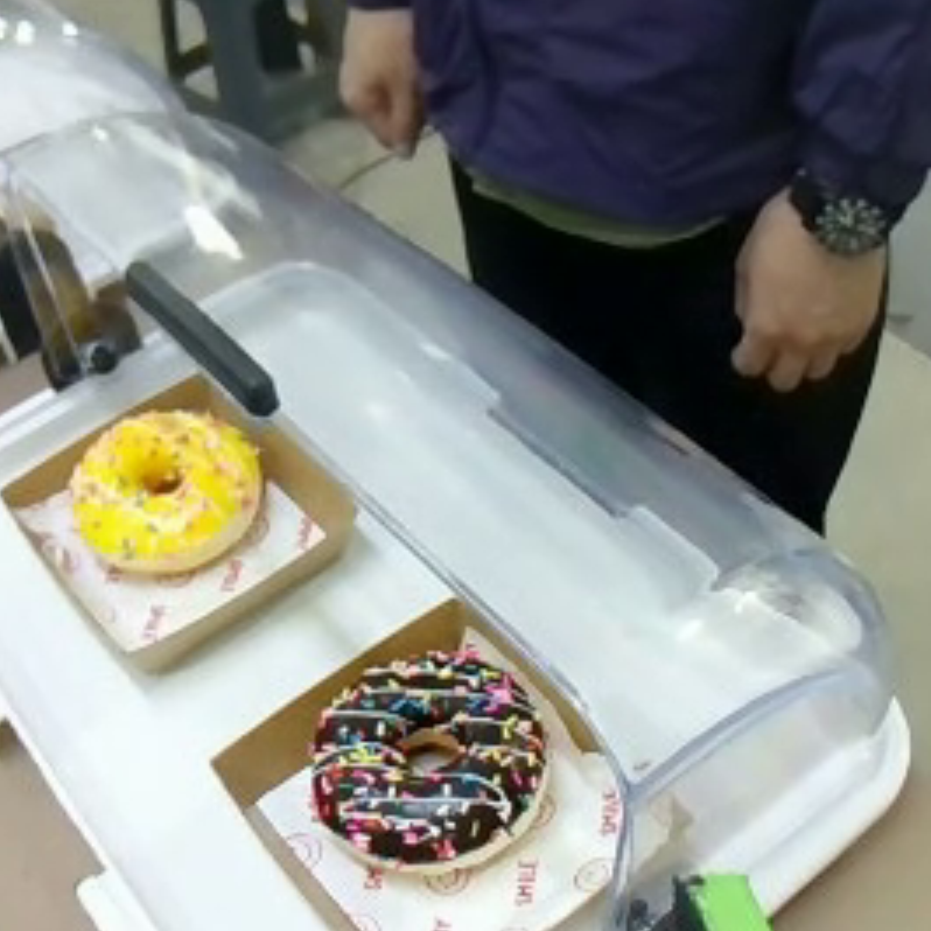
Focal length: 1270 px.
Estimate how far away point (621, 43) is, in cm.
63.3
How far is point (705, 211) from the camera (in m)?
0.71
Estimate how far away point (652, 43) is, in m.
0.63
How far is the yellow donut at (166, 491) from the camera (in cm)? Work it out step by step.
True size ≈ 9.5 cm
Edges: (71, 491), (260, 491)
Size in pixels = 260 - 71 = 189 px
Distance from the camera = focal length * true size / size in pixels = 1270 * 9.5 / 189 = 63.8 cm
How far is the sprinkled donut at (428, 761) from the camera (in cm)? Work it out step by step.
True size ≈ 9.0 cm
Edges: (313, 761), (544, 761)
Size in pixels = 544 - 313 = 231 px
Distance from the camera = focal length * true size / size in pixels = 1270 * 9.0 / 231 = 49.5 cm
